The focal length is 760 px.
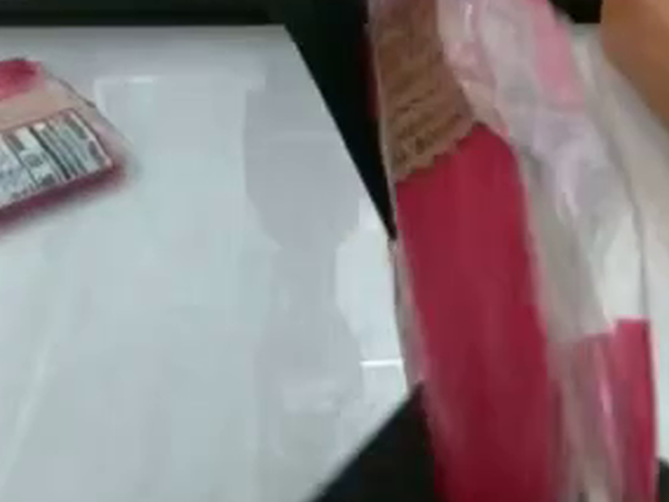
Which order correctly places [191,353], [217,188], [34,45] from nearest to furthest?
[191,353]
[217,188]
[34,45]

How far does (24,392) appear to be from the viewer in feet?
0.818

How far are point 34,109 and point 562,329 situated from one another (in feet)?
1.057

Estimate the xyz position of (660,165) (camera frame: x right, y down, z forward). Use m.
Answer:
(0.152, -0.040, 0.340)

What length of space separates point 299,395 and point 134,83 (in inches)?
8.21

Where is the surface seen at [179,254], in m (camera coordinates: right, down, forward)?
(-0.058, 0.002, 0.296)

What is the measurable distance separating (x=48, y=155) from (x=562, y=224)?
0.291 meters

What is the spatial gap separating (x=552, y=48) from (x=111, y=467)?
0.197 m

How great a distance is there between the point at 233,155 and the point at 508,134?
0.924ft

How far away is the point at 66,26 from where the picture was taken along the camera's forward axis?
0.427m

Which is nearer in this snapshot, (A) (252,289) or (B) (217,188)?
(A) (252,289)

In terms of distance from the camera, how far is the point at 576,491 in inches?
2.51

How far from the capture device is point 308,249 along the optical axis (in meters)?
0.299

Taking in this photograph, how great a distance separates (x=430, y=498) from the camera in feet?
0.229

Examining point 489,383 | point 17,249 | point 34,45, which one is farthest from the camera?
point 34,45

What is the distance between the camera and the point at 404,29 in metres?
0.078

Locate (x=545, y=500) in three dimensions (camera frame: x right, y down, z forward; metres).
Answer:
(0.019, 0.022, 0.064)

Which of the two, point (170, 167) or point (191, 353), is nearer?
point (191, 353)

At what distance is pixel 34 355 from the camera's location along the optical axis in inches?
10.26

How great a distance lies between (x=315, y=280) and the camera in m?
0.287

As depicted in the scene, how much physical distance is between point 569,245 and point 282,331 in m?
0.205

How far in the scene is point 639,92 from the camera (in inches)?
15.12
